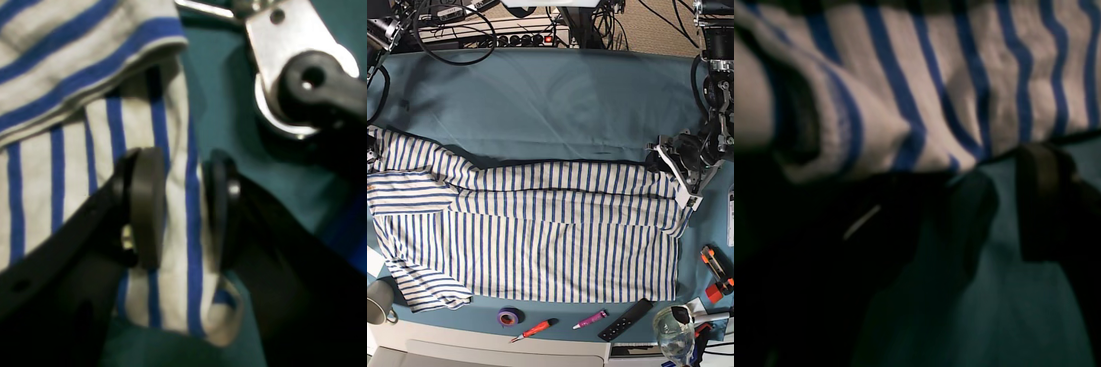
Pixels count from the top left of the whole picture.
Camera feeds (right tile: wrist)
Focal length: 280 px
range the T-shirt near <1004, 76> to pixel <928, 81> ... 1 inch
the T-shirt near <1004, 76> observed depth ... 4 inches
pixel <1051, 345> to pixel <951, 249> straight line ... 3 inches
range to pixel <899, 63> ... 4 inches
measured depth of pixel <928, 228> ... 4 inches
estimated 3D distance, pixel <1019, 42> to pixel <928, 228> ... 3 inches
pixel <967, 248> distance to camera ... 4 inches
